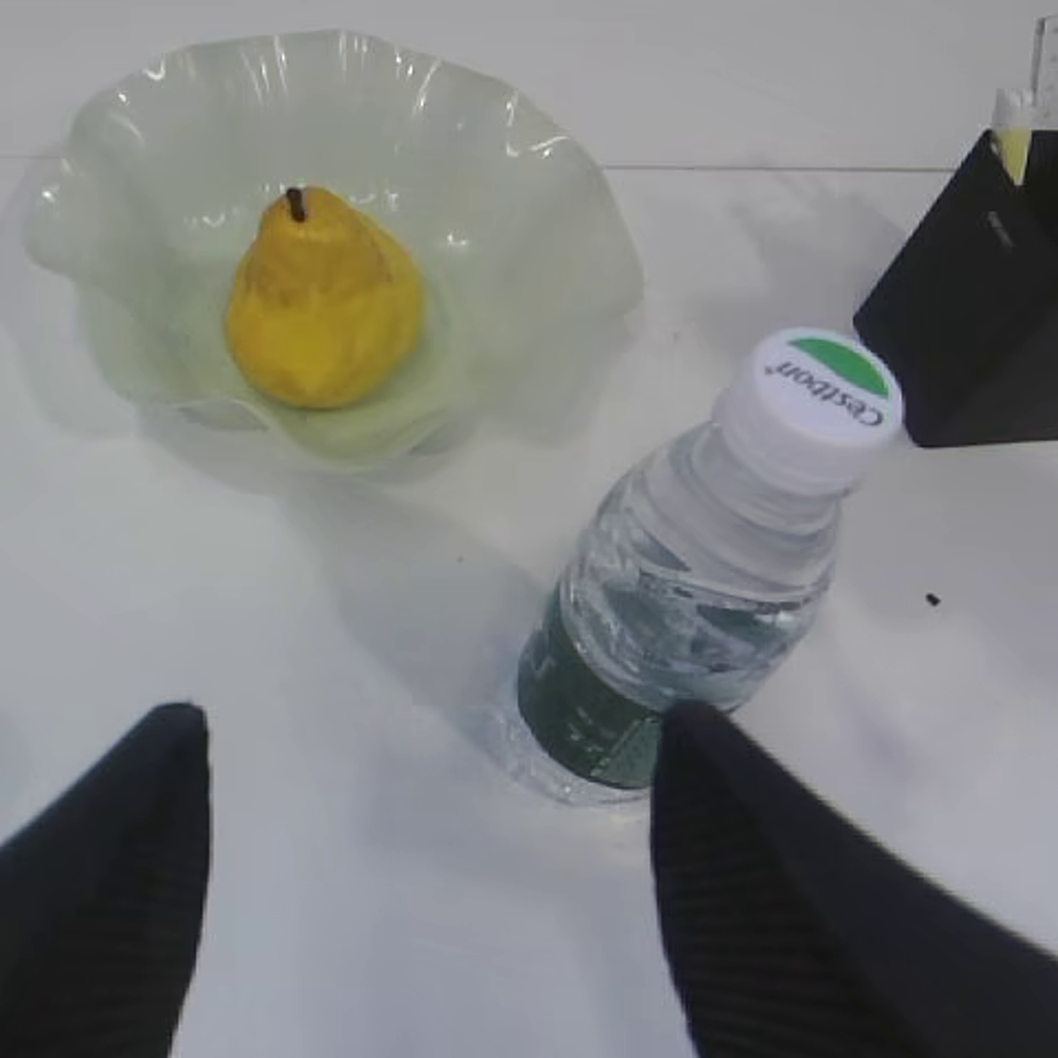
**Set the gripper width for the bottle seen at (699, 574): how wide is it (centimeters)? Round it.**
6 cm.

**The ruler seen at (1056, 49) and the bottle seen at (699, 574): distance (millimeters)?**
283 mm.

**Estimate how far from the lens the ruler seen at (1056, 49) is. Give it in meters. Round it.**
0.39 m.

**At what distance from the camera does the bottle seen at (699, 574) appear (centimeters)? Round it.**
24 cm.

